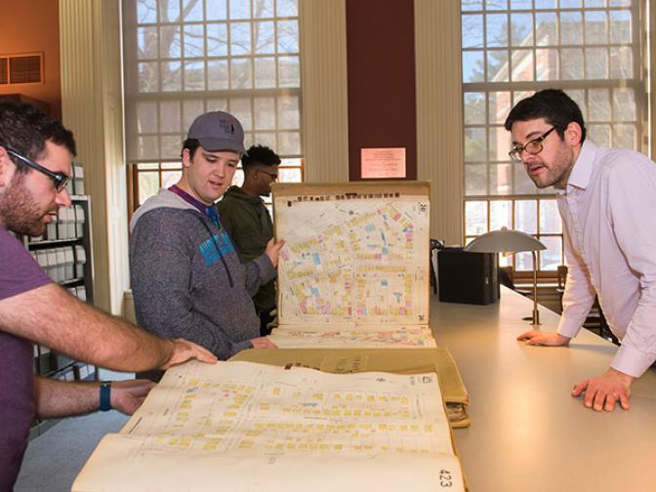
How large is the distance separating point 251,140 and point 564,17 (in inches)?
131

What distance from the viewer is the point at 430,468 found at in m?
0.80

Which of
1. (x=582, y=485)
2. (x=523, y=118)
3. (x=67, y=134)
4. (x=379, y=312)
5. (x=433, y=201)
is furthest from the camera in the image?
(x=433, y=201)

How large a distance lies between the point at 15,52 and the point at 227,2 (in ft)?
7.29

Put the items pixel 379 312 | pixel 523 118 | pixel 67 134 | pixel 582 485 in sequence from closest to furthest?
pixel 582 485 < pixel 67 134 < pixel 523 118 < pixel 379 312

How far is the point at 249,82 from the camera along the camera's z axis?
6.39 m

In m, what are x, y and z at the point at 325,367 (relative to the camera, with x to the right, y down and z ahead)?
(-0.01, 0.26, 1.34)

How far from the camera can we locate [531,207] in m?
6.34

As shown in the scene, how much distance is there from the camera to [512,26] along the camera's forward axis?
6.25 meters

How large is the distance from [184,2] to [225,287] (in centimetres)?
531

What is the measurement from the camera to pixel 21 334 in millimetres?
997

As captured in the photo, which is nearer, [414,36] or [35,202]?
[35,202]

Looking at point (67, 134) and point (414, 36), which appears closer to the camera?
point (67, 134)

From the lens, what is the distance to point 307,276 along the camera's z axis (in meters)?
2.17

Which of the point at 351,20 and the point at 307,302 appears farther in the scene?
the point at 351,20

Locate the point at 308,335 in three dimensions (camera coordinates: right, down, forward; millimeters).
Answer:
(-59, 279, 1974)

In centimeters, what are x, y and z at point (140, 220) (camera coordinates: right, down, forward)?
(-54, -7, 182)

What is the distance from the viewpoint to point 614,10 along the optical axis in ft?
20.4

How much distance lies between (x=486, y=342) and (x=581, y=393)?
68 centimetres

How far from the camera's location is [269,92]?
6.34 m

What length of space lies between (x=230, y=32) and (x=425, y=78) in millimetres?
2006

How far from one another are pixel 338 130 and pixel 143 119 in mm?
2013

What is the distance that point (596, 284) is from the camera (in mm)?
1804
